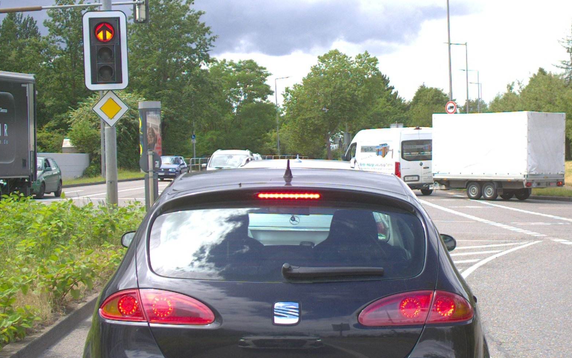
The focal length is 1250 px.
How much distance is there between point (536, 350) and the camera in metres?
9.94

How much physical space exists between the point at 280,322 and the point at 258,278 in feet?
1.82

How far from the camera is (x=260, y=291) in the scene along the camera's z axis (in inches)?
195

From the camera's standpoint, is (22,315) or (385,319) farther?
(22,315)

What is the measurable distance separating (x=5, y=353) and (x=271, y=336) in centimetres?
409

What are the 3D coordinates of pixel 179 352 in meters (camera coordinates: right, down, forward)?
(-0.42, 0.67, 4.90)

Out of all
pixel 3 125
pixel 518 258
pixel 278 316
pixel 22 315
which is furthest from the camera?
pixel 3 125

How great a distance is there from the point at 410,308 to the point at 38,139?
25.4m

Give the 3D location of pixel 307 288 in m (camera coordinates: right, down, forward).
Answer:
(0.08, 0.42, 4.84)

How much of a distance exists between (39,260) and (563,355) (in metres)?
5.99

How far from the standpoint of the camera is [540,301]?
13270 mm

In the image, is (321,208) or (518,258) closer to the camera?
(321,208)

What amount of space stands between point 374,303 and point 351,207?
0.44m

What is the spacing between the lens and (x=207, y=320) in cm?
488

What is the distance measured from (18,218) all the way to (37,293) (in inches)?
263

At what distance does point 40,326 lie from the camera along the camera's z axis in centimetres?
932

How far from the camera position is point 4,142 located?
28.1m

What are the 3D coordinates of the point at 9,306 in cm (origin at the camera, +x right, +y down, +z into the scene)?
(-198, 91, 895)

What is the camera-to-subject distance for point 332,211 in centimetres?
500

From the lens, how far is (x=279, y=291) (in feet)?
16.4

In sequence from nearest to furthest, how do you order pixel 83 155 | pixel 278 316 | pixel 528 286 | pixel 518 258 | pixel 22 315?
pixel 278 316 < pixel 22 315 < pixel 528 286 < pixel 518 258 < pixel 83 155

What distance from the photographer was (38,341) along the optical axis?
9.26 meters

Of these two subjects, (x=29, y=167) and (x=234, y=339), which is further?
(x=29, y=167)
